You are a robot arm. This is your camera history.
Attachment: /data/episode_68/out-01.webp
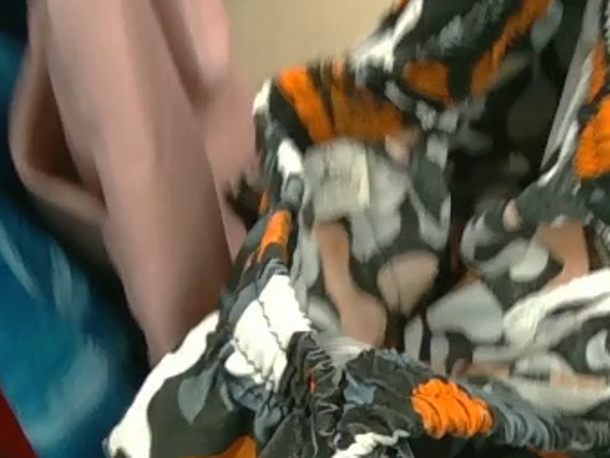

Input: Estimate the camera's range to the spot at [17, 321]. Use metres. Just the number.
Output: 0.223
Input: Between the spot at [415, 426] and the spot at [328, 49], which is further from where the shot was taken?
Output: spot at [328, 49]
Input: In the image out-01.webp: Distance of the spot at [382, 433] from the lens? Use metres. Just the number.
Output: 0.123
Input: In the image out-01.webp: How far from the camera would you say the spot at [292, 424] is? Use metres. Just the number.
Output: 0.131
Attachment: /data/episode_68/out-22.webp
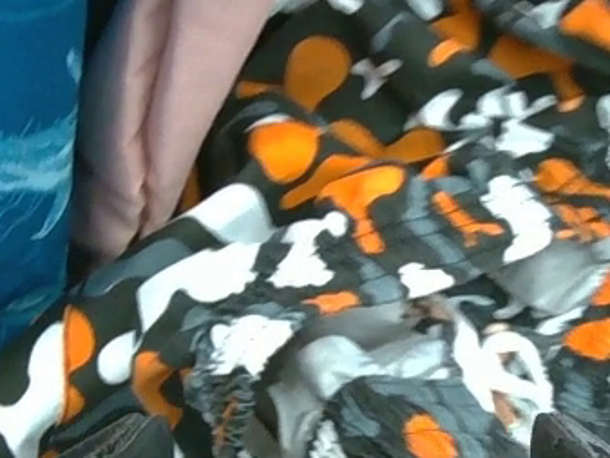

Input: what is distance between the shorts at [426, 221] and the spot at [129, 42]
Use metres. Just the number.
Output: 0.093
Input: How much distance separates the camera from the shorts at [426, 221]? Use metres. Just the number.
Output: 0.223
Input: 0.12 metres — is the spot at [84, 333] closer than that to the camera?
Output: No
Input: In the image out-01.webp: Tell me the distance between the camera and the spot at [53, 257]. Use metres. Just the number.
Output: 0.237
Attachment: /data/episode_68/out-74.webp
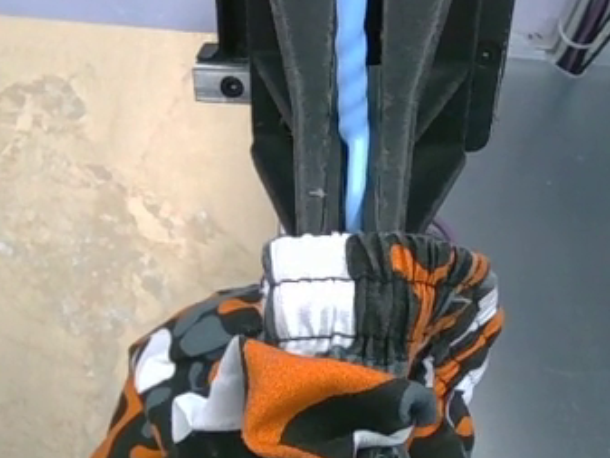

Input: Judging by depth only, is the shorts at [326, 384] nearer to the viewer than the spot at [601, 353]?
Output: Yes
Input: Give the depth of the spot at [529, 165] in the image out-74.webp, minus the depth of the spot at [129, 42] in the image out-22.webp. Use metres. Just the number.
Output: 0.532
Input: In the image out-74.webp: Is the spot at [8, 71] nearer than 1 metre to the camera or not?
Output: Yes
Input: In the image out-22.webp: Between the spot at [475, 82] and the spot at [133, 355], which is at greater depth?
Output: spot at [475, 82]
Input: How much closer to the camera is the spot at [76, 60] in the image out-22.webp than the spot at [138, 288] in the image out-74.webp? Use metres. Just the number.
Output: 0.452
